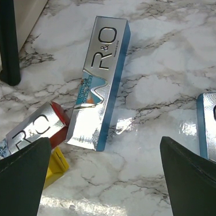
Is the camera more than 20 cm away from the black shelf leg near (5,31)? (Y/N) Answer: Y.
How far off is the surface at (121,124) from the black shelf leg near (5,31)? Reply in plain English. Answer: Around 20.7 cm, point to point.
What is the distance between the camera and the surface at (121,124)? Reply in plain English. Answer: About 33.0 cm from the camera.
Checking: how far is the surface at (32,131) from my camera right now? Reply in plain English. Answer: Somewhere near 31.6 cm.
